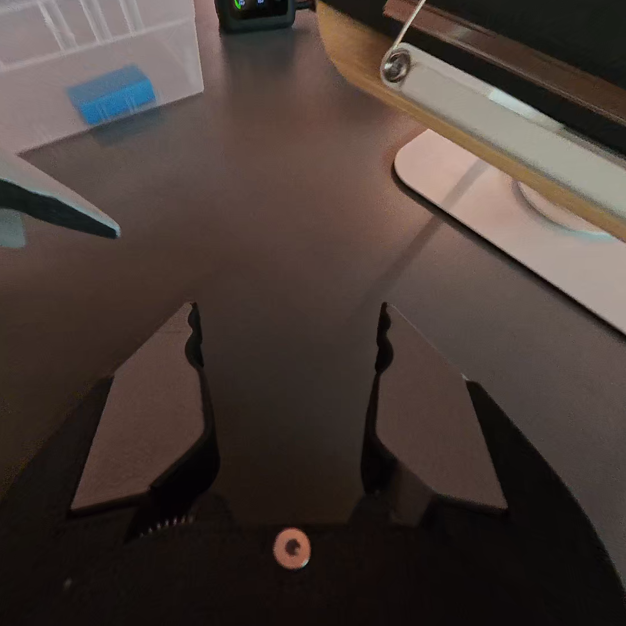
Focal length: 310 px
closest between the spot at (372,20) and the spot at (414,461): The spot at (414,461)
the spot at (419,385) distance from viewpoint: 8.8 centimeters
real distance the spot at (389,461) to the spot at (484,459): 2.0 centimeters
